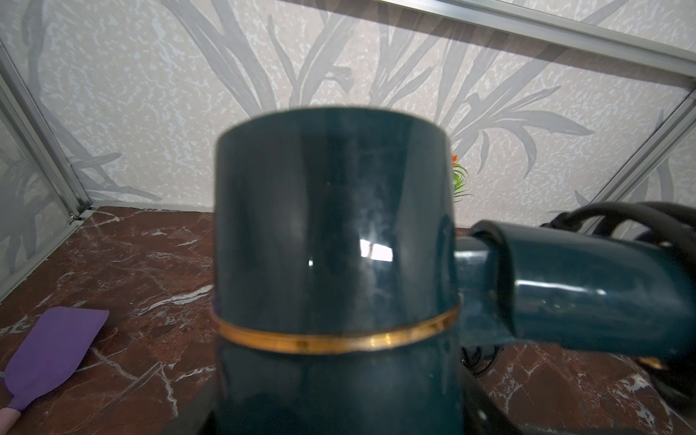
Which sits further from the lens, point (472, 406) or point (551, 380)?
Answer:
Point (551, 380).
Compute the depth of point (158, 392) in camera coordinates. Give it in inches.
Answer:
About 11.0 inches.
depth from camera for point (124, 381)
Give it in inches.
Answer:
About 11.1 inches.
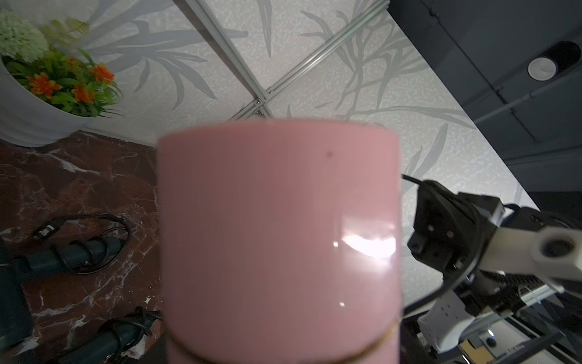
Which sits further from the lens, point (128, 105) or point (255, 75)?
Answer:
Point (255, 75).
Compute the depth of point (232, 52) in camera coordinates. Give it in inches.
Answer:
About 21.5 inches.
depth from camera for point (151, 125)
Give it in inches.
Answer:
About 25.1 inches.
